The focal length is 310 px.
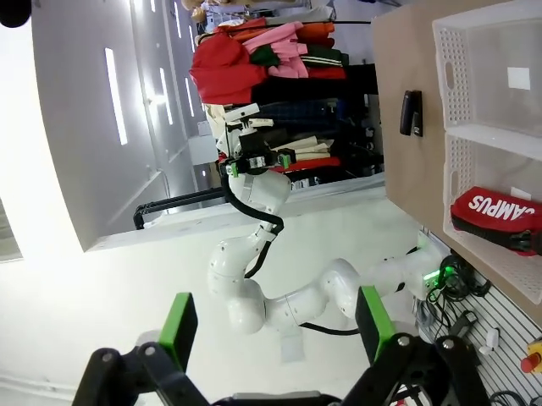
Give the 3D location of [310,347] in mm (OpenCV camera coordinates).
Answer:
(311, 1148, 2337)

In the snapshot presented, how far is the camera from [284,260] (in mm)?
2075

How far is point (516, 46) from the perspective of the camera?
328 mm

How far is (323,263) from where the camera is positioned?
2125 mm

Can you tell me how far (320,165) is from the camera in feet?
6.713

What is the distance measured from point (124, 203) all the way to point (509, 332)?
10.034ft

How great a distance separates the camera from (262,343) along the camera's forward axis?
227.4 cm

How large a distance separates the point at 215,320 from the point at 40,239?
4.799 feet

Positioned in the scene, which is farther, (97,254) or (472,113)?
(97,254)

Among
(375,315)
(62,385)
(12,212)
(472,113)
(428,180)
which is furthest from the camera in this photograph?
(62,385)

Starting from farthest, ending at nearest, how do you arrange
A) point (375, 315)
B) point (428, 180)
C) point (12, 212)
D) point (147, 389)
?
point (12, 212) > point (428, 180) > point (375, 315) > point (147, 389)

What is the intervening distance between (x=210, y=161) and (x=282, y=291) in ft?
13.616

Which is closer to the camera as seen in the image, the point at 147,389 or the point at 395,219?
the point at 147,389

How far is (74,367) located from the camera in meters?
2.243

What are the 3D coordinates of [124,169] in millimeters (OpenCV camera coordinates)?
(-1519, -389, 2908)

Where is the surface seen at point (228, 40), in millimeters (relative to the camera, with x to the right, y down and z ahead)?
(-254, -960, 1577)

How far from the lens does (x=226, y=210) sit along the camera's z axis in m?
2.260

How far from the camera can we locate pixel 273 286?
6.986 ft

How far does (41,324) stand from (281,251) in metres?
2.269

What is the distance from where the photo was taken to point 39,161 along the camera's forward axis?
1.621 m

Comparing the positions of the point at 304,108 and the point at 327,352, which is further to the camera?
the point at 327,352

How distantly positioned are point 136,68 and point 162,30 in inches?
84.11

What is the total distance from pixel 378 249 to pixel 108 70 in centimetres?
306.7
